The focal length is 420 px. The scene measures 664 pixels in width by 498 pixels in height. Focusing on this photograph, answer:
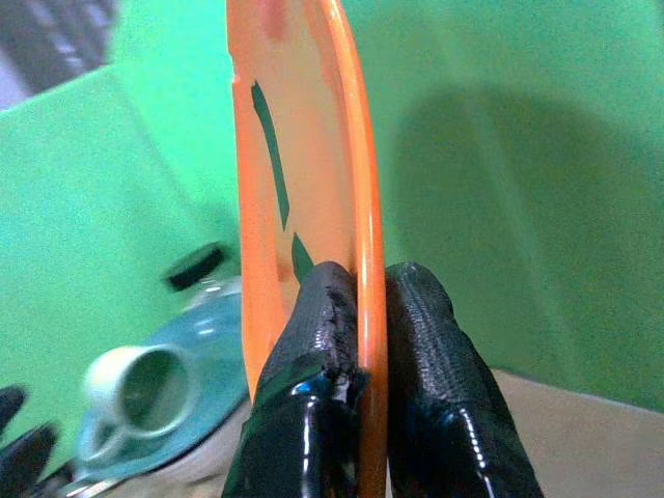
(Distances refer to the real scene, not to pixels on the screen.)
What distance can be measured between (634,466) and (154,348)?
1.234 ft

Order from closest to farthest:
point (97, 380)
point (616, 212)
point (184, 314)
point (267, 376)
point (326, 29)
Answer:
point (267, 376), point (326, 29), point (616, 212), point (97, 380), point (184, 314)

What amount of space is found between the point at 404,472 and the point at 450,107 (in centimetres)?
19.2

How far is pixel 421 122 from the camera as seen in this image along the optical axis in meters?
0.235

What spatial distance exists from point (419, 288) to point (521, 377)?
274 mm

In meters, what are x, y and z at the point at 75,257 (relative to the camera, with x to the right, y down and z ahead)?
(-0.361, 0.018, 0.584)

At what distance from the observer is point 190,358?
422 millimetres

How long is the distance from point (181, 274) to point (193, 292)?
0.095 feet

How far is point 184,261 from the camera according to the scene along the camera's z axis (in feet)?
1.918

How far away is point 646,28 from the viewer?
0.465 feet

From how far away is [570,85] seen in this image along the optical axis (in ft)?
0.550

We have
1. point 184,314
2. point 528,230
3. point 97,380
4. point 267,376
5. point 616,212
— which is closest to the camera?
point 267,376

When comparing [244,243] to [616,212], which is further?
[244,243]

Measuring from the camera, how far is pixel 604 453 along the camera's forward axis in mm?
244

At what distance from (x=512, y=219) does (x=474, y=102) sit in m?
0.067

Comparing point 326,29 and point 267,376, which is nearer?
point 267,376

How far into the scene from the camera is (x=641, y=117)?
0.512 ft

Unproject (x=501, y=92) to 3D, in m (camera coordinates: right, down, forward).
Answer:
(0.077, -0.069, 0.191)

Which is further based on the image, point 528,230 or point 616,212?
point 528,230

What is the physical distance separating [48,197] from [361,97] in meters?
0.633

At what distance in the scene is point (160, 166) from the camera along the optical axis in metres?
0.615

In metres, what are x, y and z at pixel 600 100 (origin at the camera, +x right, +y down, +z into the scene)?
(0.104, -0.056, 0.162)

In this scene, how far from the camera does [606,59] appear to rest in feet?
0.503
